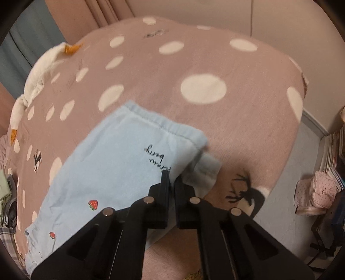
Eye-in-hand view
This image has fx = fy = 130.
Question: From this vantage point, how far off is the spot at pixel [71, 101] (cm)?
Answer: 29.5 centimeters or so.

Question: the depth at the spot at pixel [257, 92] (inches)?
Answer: It's 6.3 inches away.

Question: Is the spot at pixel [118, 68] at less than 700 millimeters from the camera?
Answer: yes

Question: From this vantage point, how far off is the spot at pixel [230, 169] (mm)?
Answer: Somewhere near 127 millimeters.

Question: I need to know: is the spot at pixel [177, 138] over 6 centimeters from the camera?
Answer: yes

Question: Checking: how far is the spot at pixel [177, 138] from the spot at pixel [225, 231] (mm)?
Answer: I'd say 104 millimeters.

